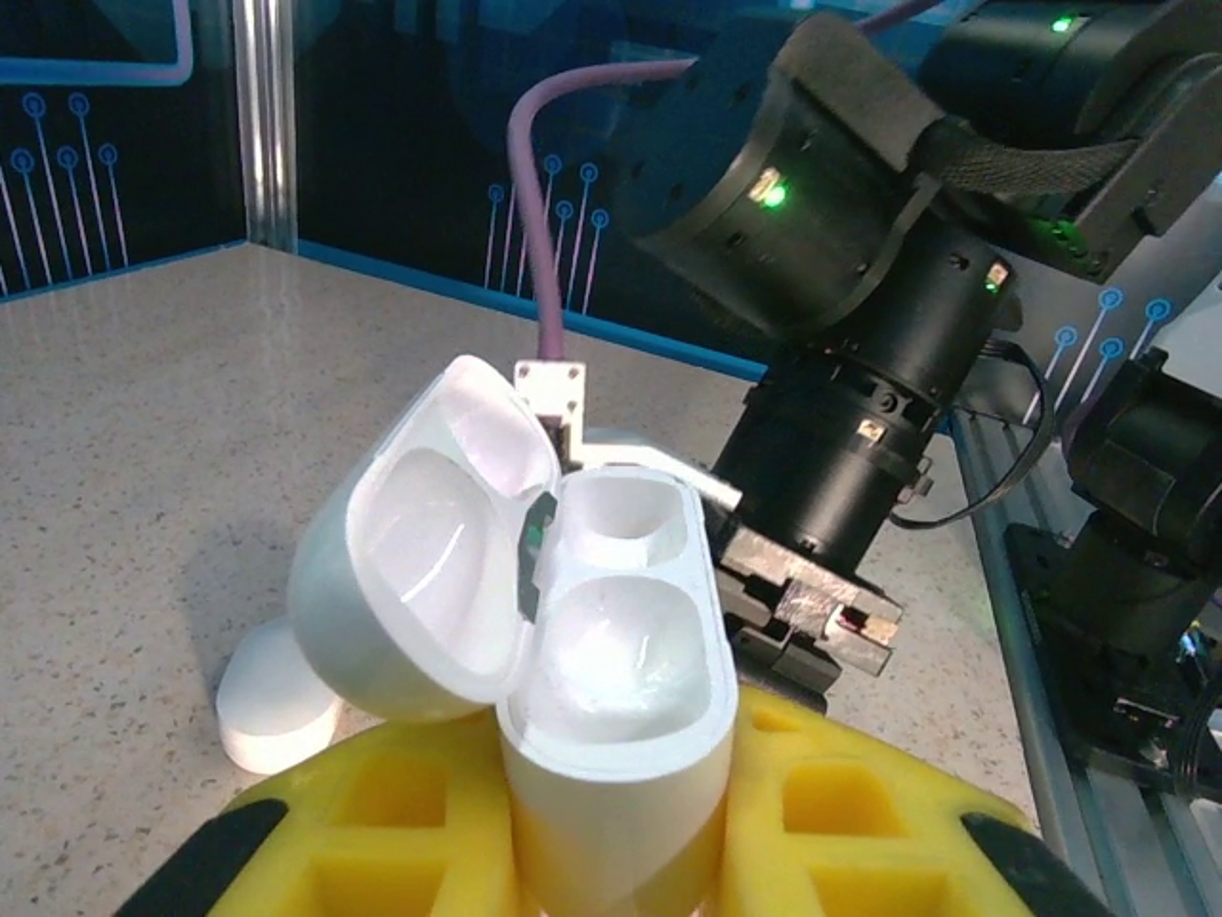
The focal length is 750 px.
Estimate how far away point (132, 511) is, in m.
0.365
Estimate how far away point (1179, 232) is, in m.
0.574
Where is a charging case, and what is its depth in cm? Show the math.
Pixel: (464, 581)
Edges: (374, 448), (719, 803)
Span in pixels = √((719 − 374)² + (803 − 448)²) = 495 px
Actual span ≈ 4.3 cm
Distance from the camera = focal length × actual span ÷ span in pixels = 750 × 4.3 ÷ 495 = 6.5 cm
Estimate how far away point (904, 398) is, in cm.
22.0
